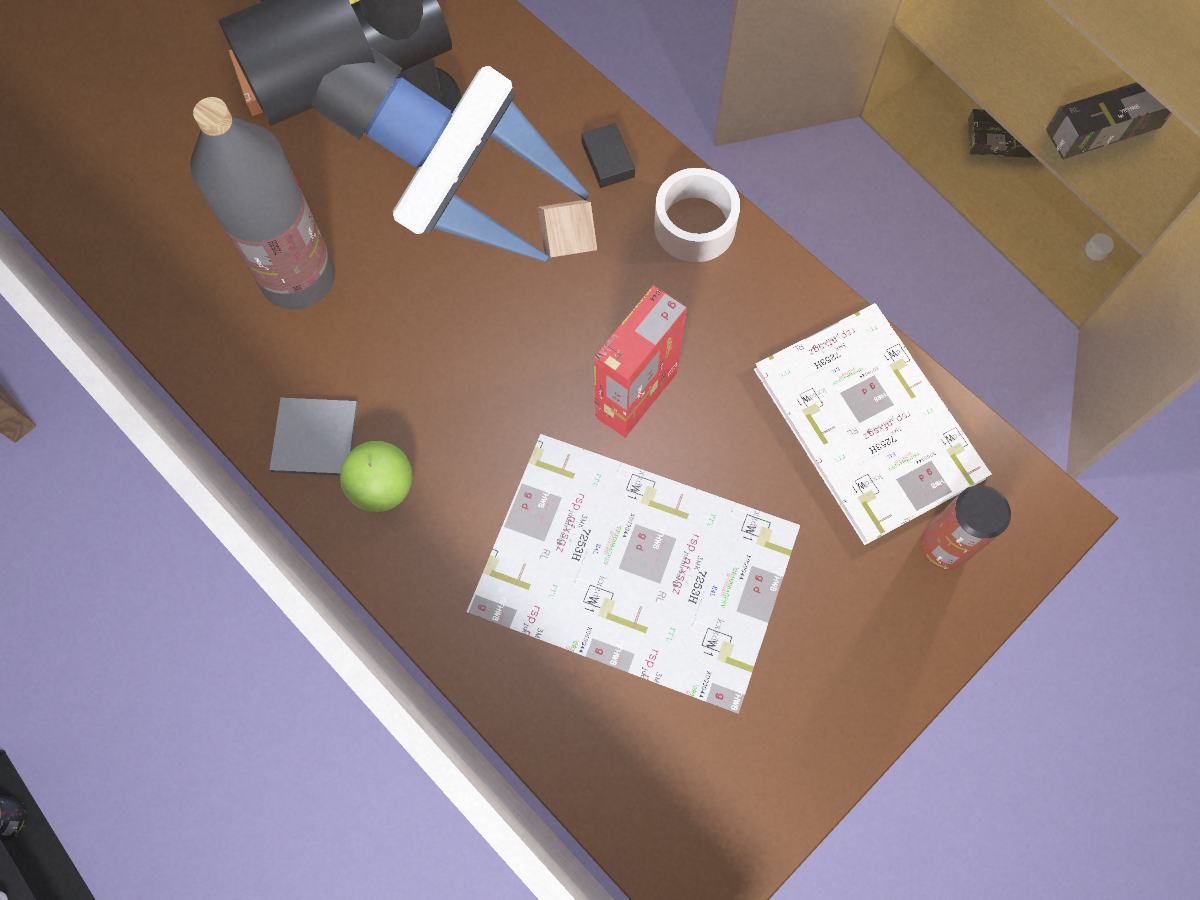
Depth comparison of the cube at 567,228 and the surface at 205,316: the farther is the surface at 205,316.
The vector from the can at 966,527 to the cube at 567,228 has a length of 0.48 meters.
The camera is separated from the can at 966,527 by 1.09 meters.
The real-world distance between the surface at 1096,689 and the surface at 795,420 is approximately 1.19 meters.
Seen from the camera, the surface at 65,807 lies at a depth of 2.04 meters.
The range from the camera to the surface at 1114,159 is 2.11 meters.
A straight line from the surface at 1114,159 to the surface at 962,472 would be 1.18 meters long.
Relative to the camera, the surface at 795,420 sits at a depth of 1.25 meters.
